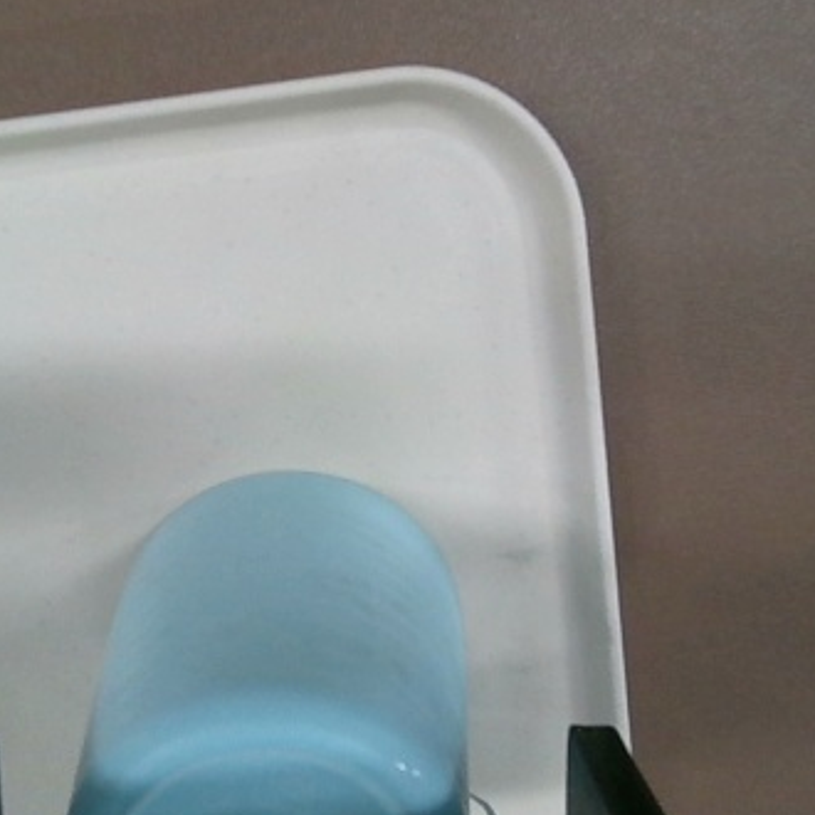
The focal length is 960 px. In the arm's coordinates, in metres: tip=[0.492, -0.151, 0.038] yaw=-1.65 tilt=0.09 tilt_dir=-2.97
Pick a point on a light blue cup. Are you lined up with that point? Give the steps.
Light blue cup: at (265, 734)
Going straight down, the gripper lands at: (288, 748)
Gap right in the image ≈ -0.001 m
Gap up in the image ≈ 0.026 m
Image right, in the arm's axes = (cos(yaw), sin(yaw)) = (cos(-1.65), sin(-1.65)) = (-0.079, -0.997)
Image up, in the arm's axes = (-sin(yaw), cos(yaw)) = (0.997, -0.079)
Move = gap right · image right + gap up · image up = -0.001 · (-0.079, -0.997) + 0.026 · (0.997, -0.079) = (0.026, -0.001) m
Target = tip + move = (0.492, -0.151) + (0.026, -0.001) = (0.518, -0.152) m
Length of the move = √(0.026² + (-0.001)²) = 0.026 m
Lined up (within 0.02 m)? 0.026 ≥ 0.02, so no
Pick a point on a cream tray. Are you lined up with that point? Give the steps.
Cream tray: at (45, 277)
Going straight down, the gripper lands at: (288, 748)
Gap right in the image ≈ -0.049 m
Gap up in the image ≈ 0.078 m
Image right, in the arm's axes = (cos(yaw), sin(yaw)) = (cos(-1.65), sin(-1.65)) = (-0.079, -0.997)
Image up, in the arm's axes = (-sin(yaw), cos(yaw)) = (0.997, -0.079)
Move = gap right · image right + gap up · image up = -0.049 · (-0.079, -0.997) + 0.078 · (0.997, -0.079) = (0.082, 0.043) m
Target = tip + move = (0.492, -0.151) + (0.082, 0.043) = (0.574, -0.108) m
Length of the move = √(0.082² + 0.043²) = 0.093 m
Lined up (within 0.02 m)? 0.093 ≥ 0.02, so no
